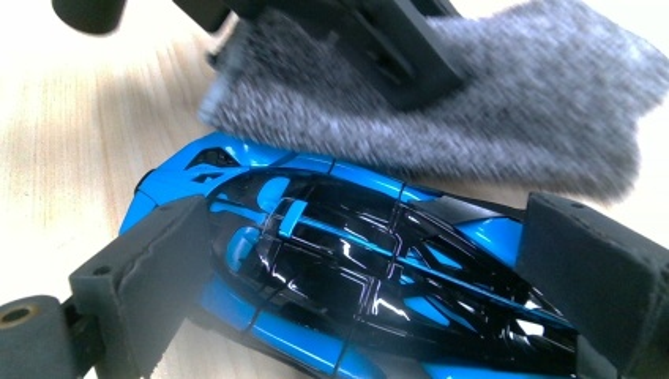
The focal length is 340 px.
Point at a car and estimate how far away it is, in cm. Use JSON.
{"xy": [365, 286], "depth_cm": 8.3}
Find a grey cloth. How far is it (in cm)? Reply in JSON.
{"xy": [532, 130], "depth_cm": 10.3}
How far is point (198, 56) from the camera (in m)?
0.178
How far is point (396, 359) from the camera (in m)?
0.079
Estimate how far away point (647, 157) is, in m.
0.143
